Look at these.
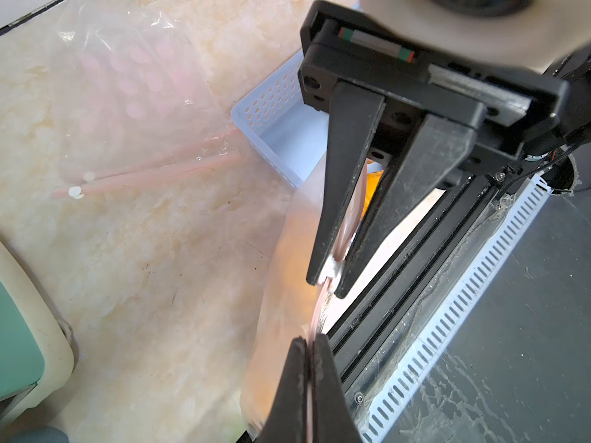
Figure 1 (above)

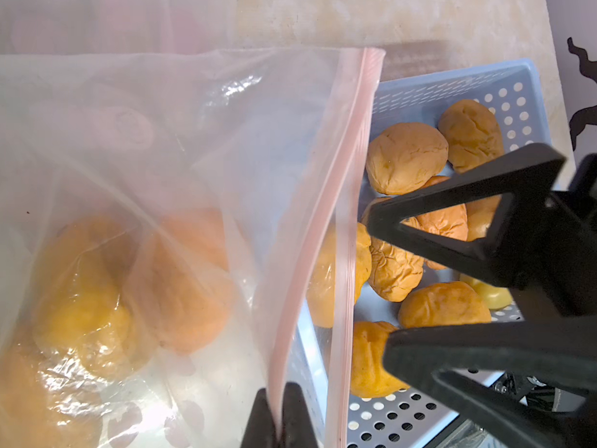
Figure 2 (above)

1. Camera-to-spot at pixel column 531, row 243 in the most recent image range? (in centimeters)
16.0 cm
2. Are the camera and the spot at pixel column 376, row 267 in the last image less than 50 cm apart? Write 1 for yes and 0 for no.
1
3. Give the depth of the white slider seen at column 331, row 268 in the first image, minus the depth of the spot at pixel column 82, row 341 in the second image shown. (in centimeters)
-5.1 cm
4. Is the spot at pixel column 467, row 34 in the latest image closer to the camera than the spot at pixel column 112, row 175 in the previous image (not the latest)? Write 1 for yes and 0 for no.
0
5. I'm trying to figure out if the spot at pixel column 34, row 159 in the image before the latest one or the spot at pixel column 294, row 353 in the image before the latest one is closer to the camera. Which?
the spot at pixel column 294, row 353 in the image before the latest one
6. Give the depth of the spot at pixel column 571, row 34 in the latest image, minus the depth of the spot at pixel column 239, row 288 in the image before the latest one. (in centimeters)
24.9 cm
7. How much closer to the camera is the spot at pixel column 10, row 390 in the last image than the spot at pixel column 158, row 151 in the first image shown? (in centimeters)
24.0 cm
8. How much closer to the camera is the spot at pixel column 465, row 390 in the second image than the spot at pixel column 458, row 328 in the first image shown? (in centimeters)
25.0 cm
